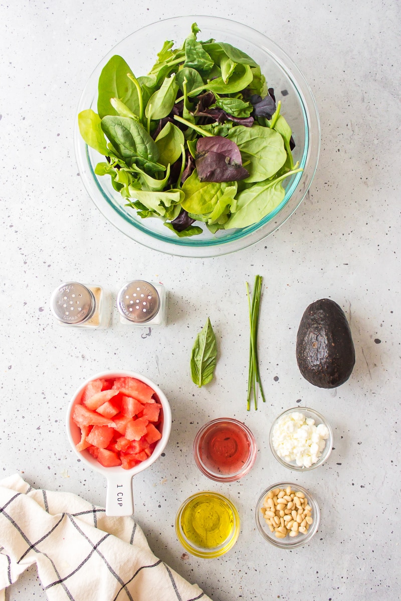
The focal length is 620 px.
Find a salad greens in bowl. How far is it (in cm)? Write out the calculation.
Location: (198, 136)
Edges: (77, 123), (319, 150)
Span in the image = √((319 - 77)² + (150 - 123)²) = 244 px
Physical span ≈ 23.1 cm
Depth = focal length · physical span / span in the image = 620 · 23.1 / 244 = 58.7 cm
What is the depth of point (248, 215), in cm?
60.3
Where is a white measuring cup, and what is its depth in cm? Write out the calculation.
Location: (118, 472)
Edges: (117, 514), (121, 371)
Span in the image = √((121 - 117)² + (514 - 371)²) = 143 px
Physical span ≈ 15.0 cm
Depth = focal length · physical span / span in the image = 620 · 15.0 / 143 = 65.0 cm
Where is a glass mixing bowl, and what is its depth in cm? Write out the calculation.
Location: (274, 79)
Edges: (134, 240), (271, 41)
Span in the image = √((271 - 134)² + (240 - 41)²) = 242 px
Physical span ≈ 25.3 cm
Depth = focal length · physical span / span in the image = 620 · 25.3 / 242 = 64.8 cm
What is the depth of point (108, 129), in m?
0.57
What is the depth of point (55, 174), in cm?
73.0
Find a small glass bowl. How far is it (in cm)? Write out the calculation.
Location: (288, 538)
Edges: (283, 548), (292, 483)
Span in the image = √((292 - 283)² + (548 - 483)²) = 66 px
Physical span ≈ 7.4 cm
Depth = focal length · physical span / span in the image = 620 · 7.4 / 66 = 69.5 cm
